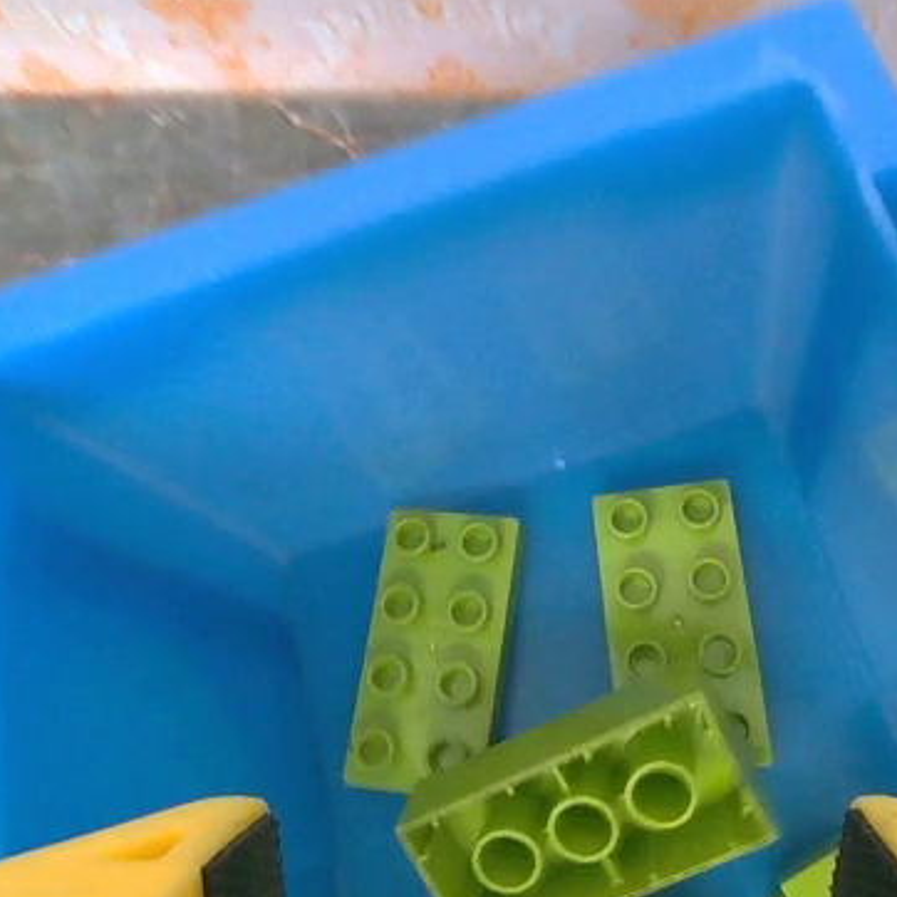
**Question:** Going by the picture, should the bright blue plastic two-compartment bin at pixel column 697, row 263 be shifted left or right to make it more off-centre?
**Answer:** right

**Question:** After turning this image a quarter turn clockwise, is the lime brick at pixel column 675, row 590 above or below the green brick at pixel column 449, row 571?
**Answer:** below

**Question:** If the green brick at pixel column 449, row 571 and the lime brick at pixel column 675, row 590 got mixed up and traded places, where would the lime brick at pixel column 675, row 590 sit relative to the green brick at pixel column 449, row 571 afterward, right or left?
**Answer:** left

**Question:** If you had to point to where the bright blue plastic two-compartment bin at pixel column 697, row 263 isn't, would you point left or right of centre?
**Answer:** left

